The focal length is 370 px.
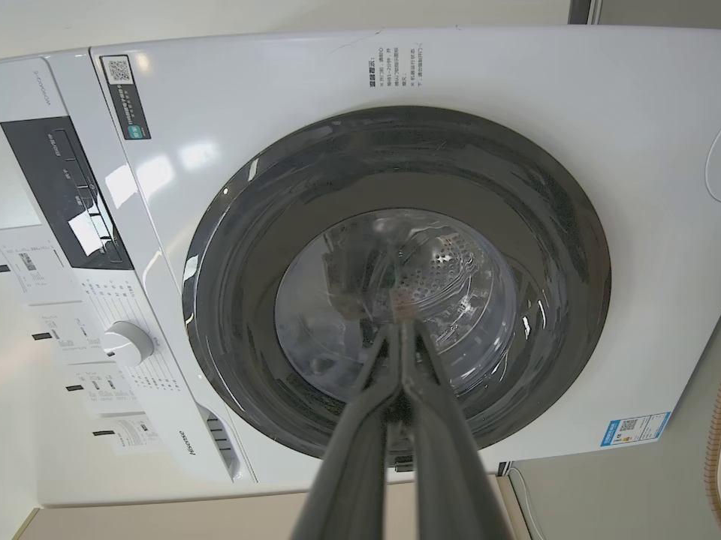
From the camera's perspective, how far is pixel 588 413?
0.48 meters

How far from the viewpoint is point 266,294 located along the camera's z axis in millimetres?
399

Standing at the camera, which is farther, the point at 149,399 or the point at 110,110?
the point at 149,399

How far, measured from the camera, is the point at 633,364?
433 mm

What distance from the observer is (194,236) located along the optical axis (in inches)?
13.68

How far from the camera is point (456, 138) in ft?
0.96

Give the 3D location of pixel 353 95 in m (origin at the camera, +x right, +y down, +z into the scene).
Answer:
(-0.005, -0.144, 0.301)

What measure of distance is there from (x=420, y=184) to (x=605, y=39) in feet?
0.62

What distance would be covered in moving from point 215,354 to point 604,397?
0.50 metres

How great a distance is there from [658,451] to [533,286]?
1.483 ft

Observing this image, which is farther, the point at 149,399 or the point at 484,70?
the point at 149,399

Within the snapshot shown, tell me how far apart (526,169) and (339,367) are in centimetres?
33.4

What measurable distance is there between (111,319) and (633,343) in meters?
0.63

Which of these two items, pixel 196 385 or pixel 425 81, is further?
pixel 196 385

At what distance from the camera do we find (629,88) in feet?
0.93

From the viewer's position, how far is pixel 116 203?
1.203ft

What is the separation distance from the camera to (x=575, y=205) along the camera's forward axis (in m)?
0.31

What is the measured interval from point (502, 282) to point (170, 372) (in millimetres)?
417

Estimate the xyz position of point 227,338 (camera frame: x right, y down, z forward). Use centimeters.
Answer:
(-14.3, 7.6, 41.2)

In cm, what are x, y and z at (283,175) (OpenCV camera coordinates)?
(-6.4, -8.0, 31.7)

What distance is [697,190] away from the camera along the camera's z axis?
0.32 metres
